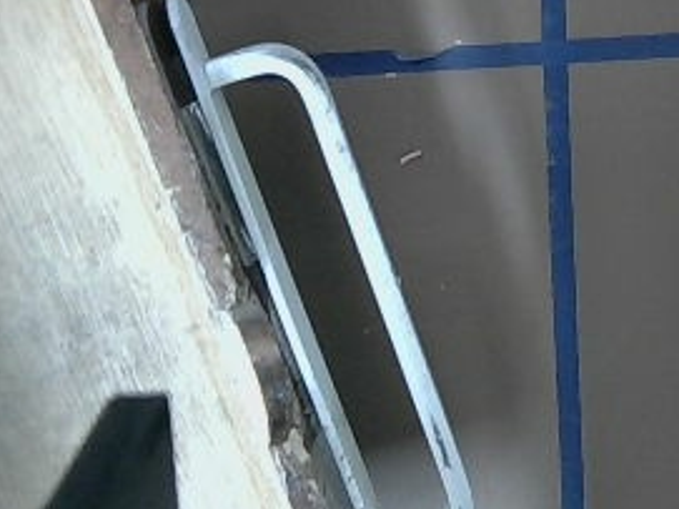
**Point column 199, row 259 or point column 622, row 322, which one's closer?
A. point column 199, row 259
B. point column 622, row 322**
A. point column 199, row 259

**distance camera point column 156, row 272
A. 58.3 in
B. 14.7 in
C. 29.3 in
D. 7.4 in**
B. 14.7 in

**Distance of point column 610, row 339 from camera < 9 in?
A. Yes
B. No**
B. No

**Based on this photo, what's the distance between point column 610, row 339 and point column 364, row 144?
A. 7.5 in
B. 5.2 in
C. 10.8 in**
B. 5.2 in

**Point column 156, row 272 is how far from point column 622, row 322?
A. 59.8 in
B. 8.3 in
C. 30.9 in
D. 16.0 in**
B. 8.3 in

